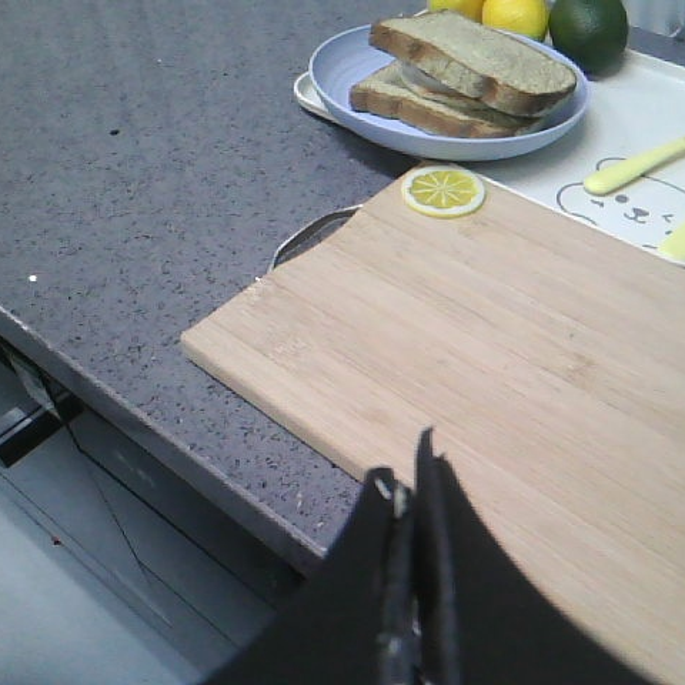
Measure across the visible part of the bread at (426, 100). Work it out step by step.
Actual size ≈ 14.0 cm
Edges: (360, 81), (530, 131)
Size in the image = √((530 − 360)² + (131 − 81)²) = 177 px
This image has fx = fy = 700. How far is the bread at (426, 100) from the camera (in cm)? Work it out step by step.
Distance = focal length × actual size / size in the image = 700 × 14.0 / 177 = 55.4 cm
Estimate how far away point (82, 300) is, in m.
0.430
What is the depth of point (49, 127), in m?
0.563
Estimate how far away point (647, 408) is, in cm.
36.3
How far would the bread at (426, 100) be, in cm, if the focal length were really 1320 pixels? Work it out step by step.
Distance = focal length × actual size / size in the image = 1320 × 14.0 / 177 = 104.4 cm
